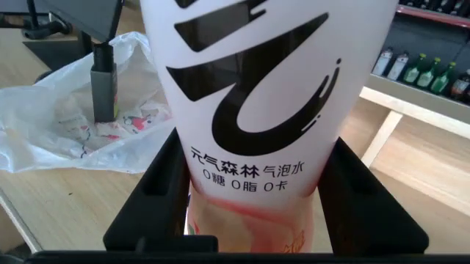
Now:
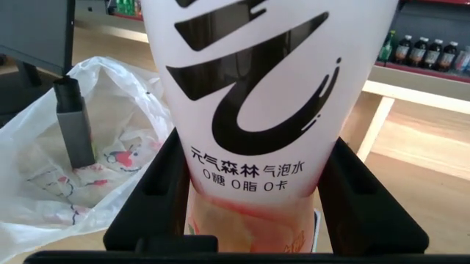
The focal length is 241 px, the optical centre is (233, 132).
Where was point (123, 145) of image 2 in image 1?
[141, 113]
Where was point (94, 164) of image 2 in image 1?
[112, 122]
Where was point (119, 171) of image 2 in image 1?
[130, 132]
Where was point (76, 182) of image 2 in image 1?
[93, 132]
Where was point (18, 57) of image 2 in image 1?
[78, 26]
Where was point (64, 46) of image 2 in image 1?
[112, 20]
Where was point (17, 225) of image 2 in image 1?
[38, 148]
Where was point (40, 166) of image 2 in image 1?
[70, 114]
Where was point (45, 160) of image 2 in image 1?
[76, 111]
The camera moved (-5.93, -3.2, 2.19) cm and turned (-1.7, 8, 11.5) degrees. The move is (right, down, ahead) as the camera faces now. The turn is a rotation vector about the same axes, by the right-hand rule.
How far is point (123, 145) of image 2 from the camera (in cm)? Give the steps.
In image 1: (141, 113)
Lens distortion: small
Corrected for the turn = (141, 113) rotated by (1.7, -8, -11.5) degrees = (97, 128)
Parallax in x = 97 - 123 = -26 px
Pixels from centre = 97 - 233 = -136 px
Depth = (focal length * move right - pixels from centre * move ahead) / parallax = (241 * (-5.93) - (-136) * 2.19) / (-26) = (-1429.13 - (-297.84)) / (-26) = -1131.29 / (-26) = 43.5 cm
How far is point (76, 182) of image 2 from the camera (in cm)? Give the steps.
In image 1: (93, 132)
Lens distortion: small
Corrected for the turn = (93, 132) rotated by (1.7, -8, -11.5) degrees = (47, 159)
Parallax in x = 47 - 76 = -29 px
Pixels from centre = 47 - 233 = -186 px
Depth = (focal length * move right - pixels from centre * move ahead) / parallax = (241 * (-5.93) - (-186) * 2.19) / (-29) = (-1429.13 - (-407.34)) / (-29) = -1021.79 / (-29) = 35.2 cm
